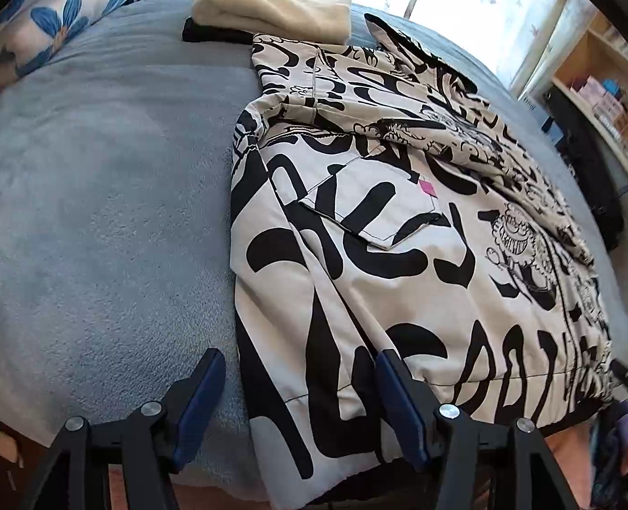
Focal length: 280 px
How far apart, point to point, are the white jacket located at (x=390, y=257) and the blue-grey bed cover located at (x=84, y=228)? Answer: 7.1 inches
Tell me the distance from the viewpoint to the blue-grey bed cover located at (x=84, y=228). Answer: 5.1 inches
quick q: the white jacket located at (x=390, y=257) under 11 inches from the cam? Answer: Yes
